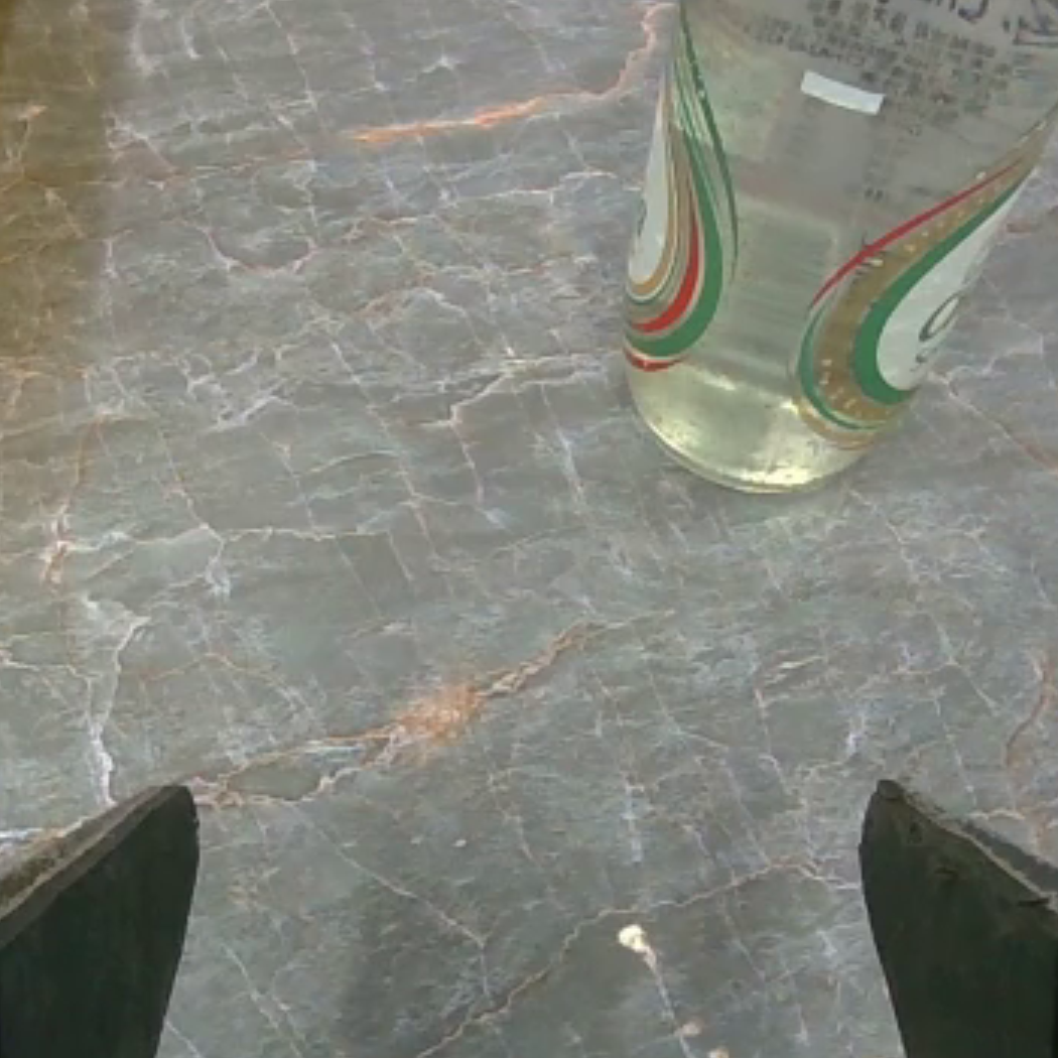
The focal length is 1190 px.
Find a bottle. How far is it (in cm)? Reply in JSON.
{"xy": [835, 222], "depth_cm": 18.8}
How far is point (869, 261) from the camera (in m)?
0.194
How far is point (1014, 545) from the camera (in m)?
0.257
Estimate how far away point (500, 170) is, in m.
0.302
